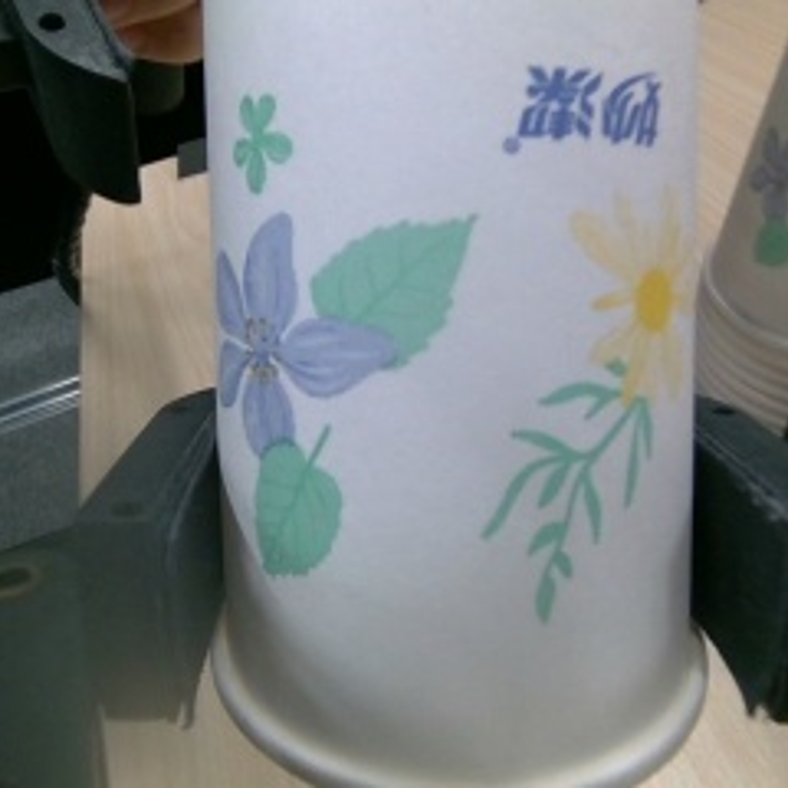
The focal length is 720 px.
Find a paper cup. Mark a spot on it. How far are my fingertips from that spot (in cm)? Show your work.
Where the fingertips would meet: at (436, 434), depth ≈ 11.2 cm
Paper cup: at (461, 648), depth ≈ 6.1 cm
Ahead = object depth - fingertip depth = 6.1 - 11.2 = -5.1 cm
Right of the fingertips ≈ -0.2 cm
Down from the fingertips ≈ 1.5 cm
Distance = √(ahead² + right² + down²) = √((-5.1)² + (-0.2)² + 1.5²) = 5.3 cm
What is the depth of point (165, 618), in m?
0.063
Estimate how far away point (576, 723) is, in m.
0.064
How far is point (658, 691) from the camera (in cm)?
6.9
